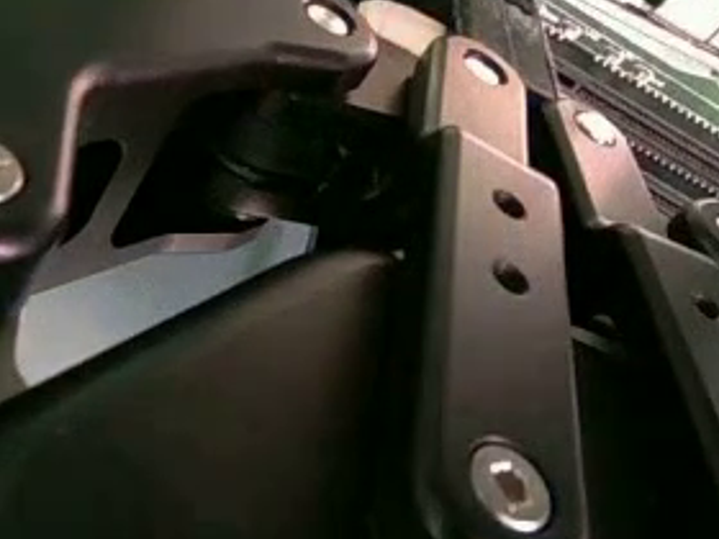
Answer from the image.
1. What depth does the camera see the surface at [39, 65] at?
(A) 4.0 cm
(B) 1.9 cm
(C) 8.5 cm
(C)
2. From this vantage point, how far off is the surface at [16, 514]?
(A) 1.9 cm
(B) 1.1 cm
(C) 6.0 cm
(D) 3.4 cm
(C)
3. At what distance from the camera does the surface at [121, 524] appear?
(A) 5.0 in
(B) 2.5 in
(B)
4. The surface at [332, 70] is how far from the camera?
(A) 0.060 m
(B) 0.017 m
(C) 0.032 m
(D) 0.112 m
(D)
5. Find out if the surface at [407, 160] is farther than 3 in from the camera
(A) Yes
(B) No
(A)
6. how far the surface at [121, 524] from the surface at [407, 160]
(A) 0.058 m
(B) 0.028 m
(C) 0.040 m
(A)
